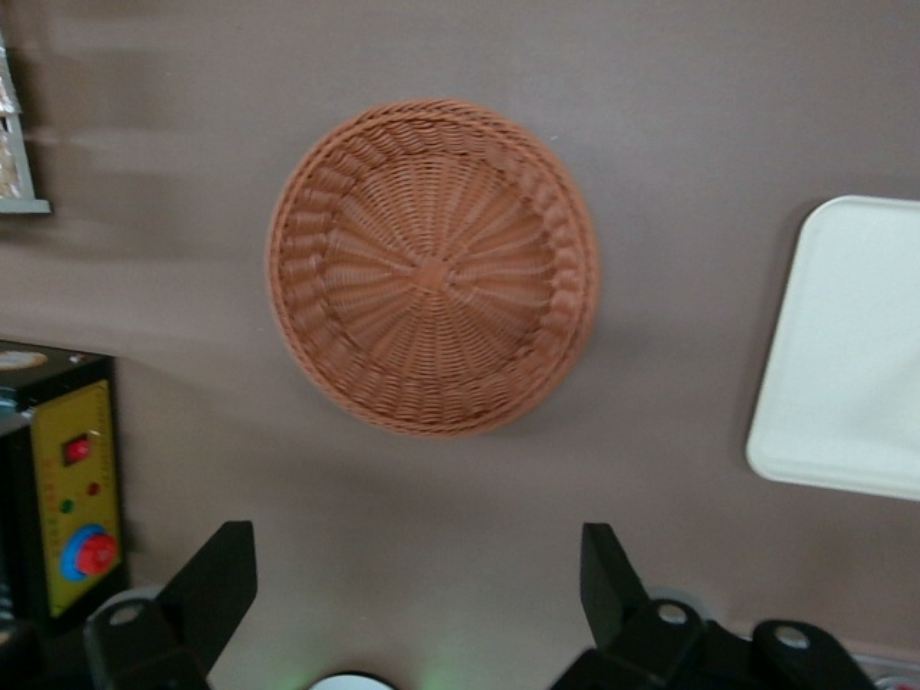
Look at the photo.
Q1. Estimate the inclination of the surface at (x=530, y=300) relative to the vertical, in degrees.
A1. 86 deg

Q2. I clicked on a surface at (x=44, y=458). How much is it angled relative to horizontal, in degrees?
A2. 90 deg

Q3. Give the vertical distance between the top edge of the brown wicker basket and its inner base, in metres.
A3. 0.048 metres

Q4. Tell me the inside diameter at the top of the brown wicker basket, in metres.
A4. 0.274 metres

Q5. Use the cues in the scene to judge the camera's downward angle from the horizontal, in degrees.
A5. 74 deg

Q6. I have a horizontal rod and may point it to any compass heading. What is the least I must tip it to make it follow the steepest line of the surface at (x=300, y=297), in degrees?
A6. 57 deg

